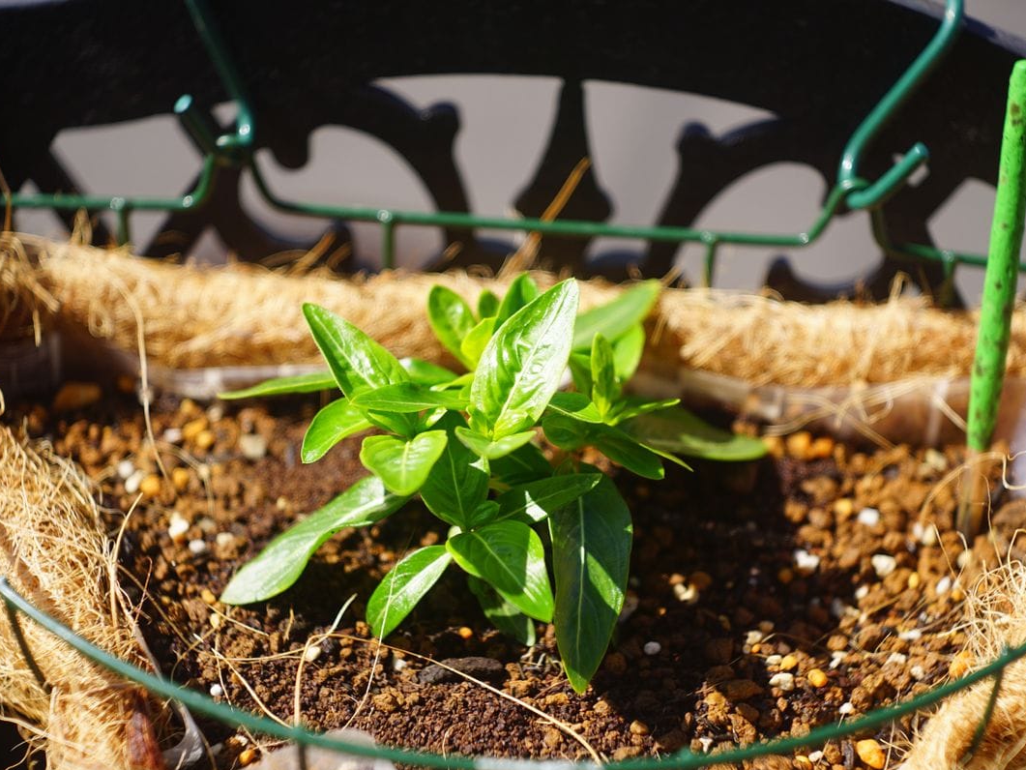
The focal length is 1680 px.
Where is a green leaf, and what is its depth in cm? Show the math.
Location: (590, 577)
Edge pixels: (578, 691), (601, 480)
Span in pixels = √((601 − 578)² + (691 − 480)²) = 212 px
Real span ≈ 5.1 cm
Depth = focal length × real span / span in pixels = 1680 × 5.1 / 212 = 40.4 cm
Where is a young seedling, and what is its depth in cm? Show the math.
Location: (496, 459)
Edge pixels: (231, 580), (756, 441)
Span in pixels = √((756 − 231)² + (580 − 441)²) = 543 px
Real span ≈ 13.1 cm
Depth = focal length × real span / span in pixels = 1680 × 13.1 / 543 = 40.5 cm
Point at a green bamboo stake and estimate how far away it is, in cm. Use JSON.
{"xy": [1000, 269], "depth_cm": 42.9}
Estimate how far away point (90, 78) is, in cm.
50.2
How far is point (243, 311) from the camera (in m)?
0.495
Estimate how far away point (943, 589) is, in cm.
44.5
